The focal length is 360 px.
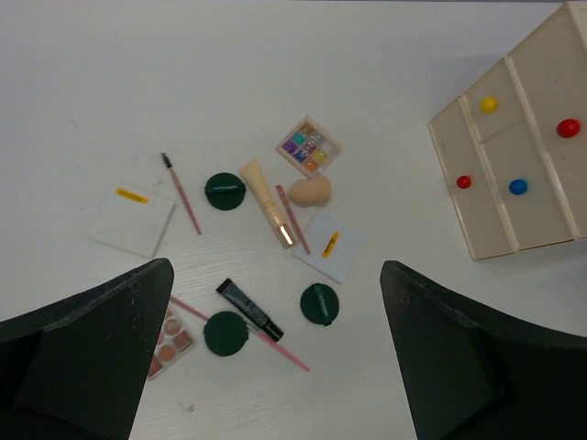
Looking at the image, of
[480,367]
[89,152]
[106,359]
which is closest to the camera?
[480,367]

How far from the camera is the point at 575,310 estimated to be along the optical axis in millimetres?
545

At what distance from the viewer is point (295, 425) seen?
425mm

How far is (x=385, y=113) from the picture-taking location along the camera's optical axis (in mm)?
560

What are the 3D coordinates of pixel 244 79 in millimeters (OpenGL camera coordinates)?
(-67, 214, -522)

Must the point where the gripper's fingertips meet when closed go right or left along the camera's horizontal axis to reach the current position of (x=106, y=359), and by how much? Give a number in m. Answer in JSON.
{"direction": "left", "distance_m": 0.044}

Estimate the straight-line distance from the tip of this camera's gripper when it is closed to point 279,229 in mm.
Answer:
320

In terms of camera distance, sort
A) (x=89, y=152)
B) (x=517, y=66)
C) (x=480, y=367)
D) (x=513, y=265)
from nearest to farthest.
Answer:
(x=480, y=367)
(x=517, y=66)
(x=89, y=152)
(x=513, y=265)

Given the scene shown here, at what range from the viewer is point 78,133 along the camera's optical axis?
1.492ft

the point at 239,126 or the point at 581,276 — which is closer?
the point at 239,126

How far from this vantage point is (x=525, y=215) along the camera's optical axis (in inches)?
17.01

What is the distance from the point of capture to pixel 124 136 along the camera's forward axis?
46.6 cm

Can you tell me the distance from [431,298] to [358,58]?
56.2cm

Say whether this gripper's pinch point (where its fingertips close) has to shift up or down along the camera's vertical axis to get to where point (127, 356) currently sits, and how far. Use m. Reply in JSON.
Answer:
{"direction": "down", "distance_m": 0.023}

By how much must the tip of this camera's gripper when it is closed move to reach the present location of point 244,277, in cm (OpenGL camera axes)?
(-5.2, -4.8, -30.5)

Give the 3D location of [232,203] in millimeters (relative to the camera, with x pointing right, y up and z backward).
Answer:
(-75, 29, -469)

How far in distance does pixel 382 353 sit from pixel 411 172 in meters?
0.267

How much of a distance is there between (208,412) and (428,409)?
1.227ft

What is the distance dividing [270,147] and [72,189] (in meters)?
0.257

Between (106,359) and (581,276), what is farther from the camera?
(581,276)

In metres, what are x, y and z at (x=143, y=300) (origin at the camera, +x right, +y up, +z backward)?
(-0.050, -0.025, -0.121)

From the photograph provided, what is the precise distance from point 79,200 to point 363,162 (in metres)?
0.384

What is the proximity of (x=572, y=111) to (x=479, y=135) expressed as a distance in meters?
0.119

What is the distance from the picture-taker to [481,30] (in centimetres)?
64.9

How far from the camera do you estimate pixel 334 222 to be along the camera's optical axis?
19.42 inches

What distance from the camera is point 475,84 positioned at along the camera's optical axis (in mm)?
459

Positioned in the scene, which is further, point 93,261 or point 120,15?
point 120,15
